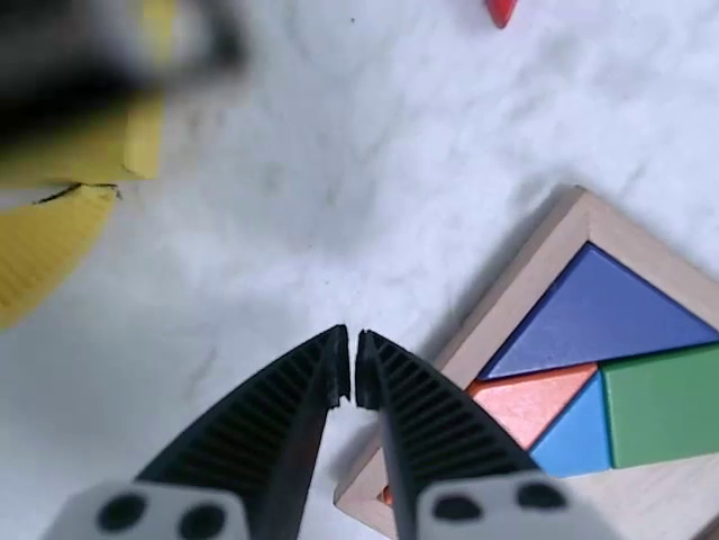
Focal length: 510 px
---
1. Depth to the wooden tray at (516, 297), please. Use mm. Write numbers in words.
one hundred thirty-eight millimetres
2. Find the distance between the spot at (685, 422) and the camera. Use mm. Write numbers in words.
one hundred forty-four millimetres
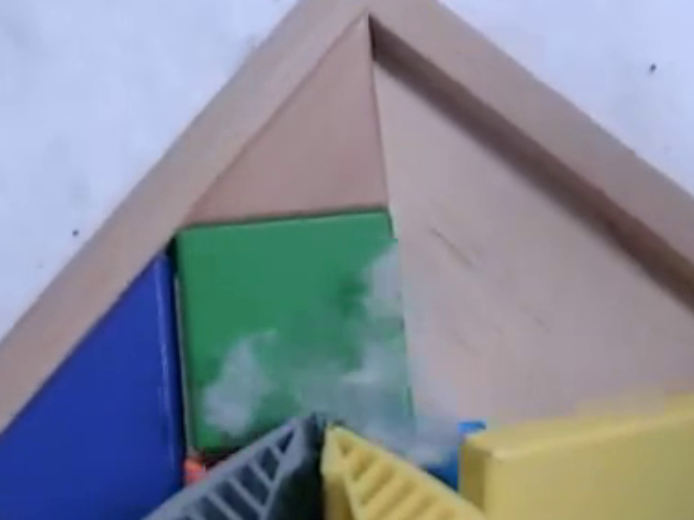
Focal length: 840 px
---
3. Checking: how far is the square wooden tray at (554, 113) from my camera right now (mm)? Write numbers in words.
one hundred thirty-five millimetres
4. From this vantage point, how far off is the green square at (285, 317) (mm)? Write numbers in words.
one hundred thirty-one millimetres
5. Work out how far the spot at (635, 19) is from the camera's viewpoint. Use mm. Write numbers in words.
one hundred forty millimetres
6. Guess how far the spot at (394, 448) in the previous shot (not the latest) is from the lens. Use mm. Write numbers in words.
ninety millimetres
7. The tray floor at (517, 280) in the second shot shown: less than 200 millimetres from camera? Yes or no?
yes
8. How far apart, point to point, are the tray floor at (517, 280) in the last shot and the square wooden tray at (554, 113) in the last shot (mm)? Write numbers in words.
twenty-seven millimetres
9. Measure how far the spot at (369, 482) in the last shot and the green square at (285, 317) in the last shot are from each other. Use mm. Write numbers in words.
thirty millimetres
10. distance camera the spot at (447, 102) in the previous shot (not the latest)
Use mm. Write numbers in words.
one hundred thirty-three millimetres
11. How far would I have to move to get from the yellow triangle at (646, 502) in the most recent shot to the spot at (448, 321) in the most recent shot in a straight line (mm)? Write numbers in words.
forty millimetres
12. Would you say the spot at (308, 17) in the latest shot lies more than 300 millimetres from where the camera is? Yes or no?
no
